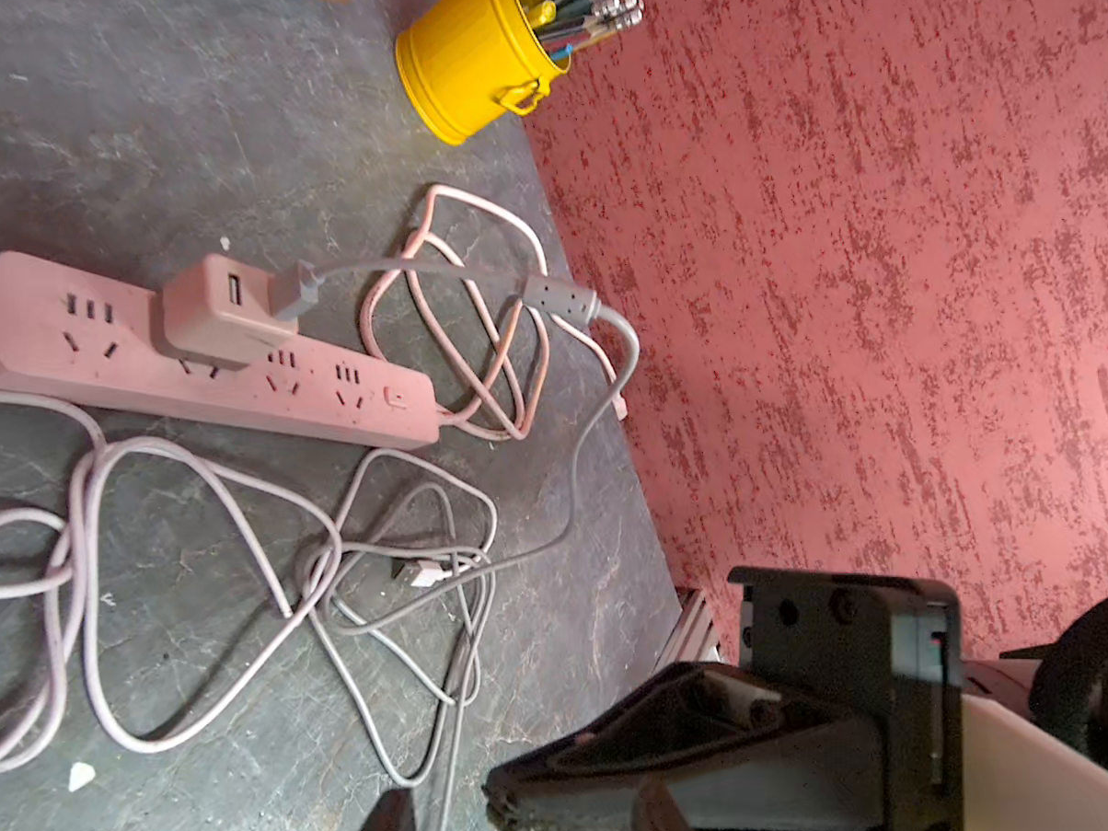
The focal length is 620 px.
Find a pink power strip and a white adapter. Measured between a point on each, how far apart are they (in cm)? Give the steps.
Pink power strip: at (65, 326), depth ≈ 23.1 cm
White adapter: at (219, 299), depth ≈ 23.7 cm
Gap across the image ≈ 5.6 cm
Depth gap = 23.7 - 23.1 = 0.6 cm
Total distance = √(gap across the image² + depth gap²) = √(5.6² + 0.6²) = 5.6 cm
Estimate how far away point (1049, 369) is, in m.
0.60
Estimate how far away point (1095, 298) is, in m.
0.58
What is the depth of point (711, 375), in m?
0.75
